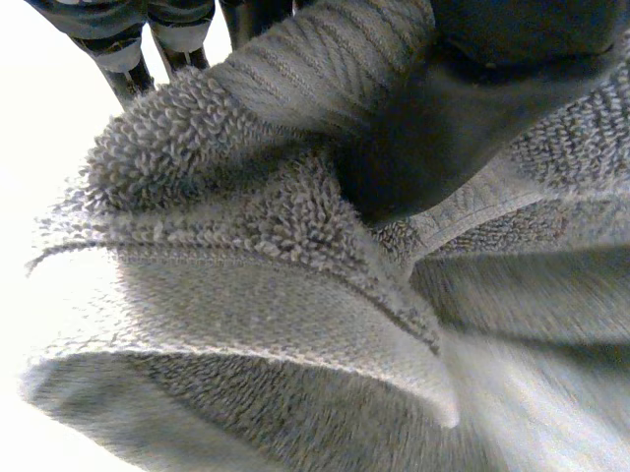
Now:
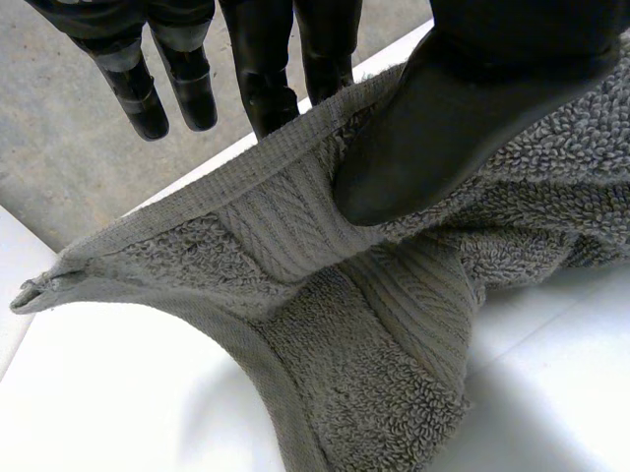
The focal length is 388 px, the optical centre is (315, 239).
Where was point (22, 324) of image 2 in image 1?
out of view
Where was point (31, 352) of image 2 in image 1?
out of view
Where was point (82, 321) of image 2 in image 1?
out of view
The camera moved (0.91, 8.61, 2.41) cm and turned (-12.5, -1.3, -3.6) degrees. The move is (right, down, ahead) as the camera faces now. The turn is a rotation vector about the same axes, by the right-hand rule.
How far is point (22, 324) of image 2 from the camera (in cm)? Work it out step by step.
Same point in image 1: out of view, so can't triangulate
Depth ≈ 43.7 cm
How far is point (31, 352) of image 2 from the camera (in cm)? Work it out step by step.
Same point in image 1: out of view, so can't triangulate
Depth ≈ 38.6 cm
